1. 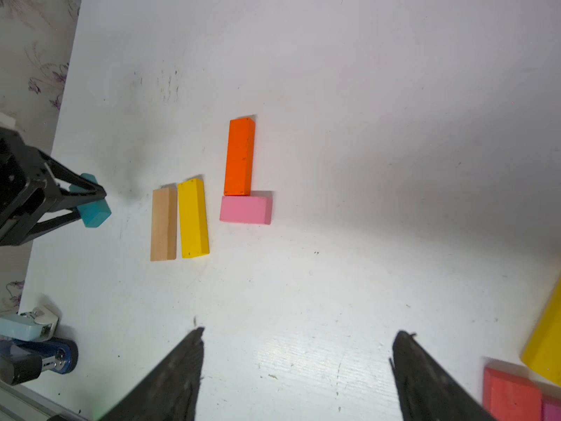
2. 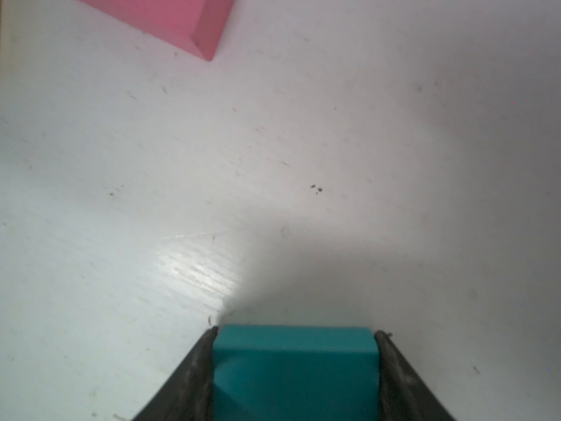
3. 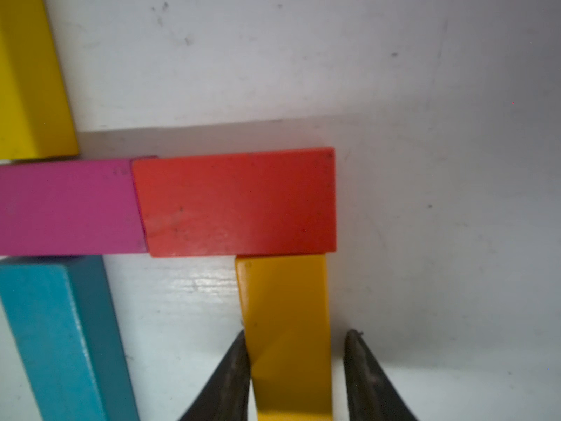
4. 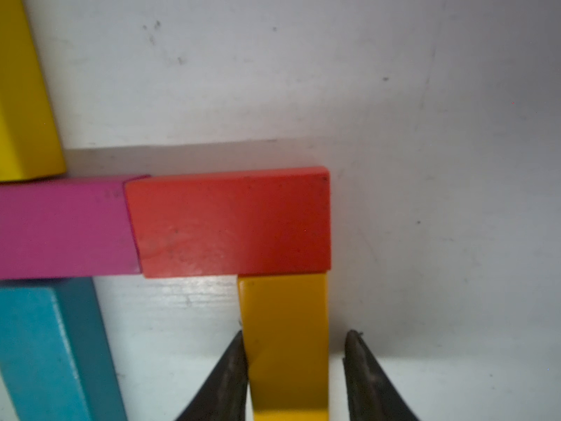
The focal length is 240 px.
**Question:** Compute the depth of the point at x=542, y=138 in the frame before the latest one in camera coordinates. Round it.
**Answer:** roughly 7 centimeters

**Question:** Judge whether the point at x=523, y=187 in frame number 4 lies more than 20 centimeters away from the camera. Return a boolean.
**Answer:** false

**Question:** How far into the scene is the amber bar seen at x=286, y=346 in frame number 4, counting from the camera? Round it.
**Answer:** roughly 8 centimeters

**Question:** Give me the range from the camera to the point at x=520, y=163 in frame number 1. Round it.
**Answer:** roughly 19 centimeters

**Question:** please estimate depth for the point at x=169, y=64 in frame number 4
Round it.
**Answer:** roughly 7 centimeters

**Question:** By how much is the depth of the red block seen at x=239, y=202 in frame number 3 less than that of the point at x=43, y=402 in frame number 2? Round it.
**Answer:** 3 centimeters

